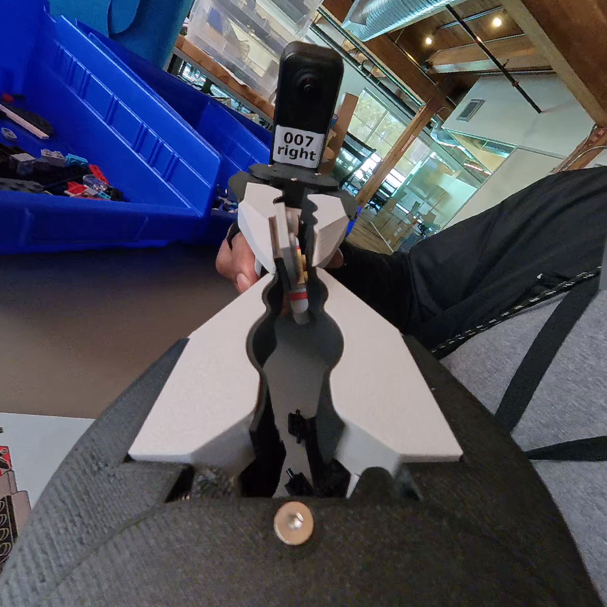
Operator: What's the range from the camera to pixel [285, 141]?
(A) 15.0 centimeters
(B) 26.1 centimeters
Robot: B
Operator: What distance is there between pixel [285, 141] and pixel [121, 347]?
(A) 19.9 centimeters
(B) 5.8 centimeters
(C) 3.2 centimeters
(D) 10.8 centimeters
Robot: A
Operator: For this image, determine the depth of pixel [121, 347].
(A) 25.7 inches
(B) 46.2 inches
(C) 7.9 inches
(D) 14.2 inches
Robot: C
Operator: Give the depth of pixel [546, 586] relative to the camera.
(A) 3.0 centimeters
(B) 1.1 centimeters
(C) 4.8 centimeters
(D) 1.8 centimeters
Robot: C
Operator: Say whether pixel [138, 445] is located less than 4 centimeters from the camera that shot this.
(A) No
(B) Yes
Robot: A
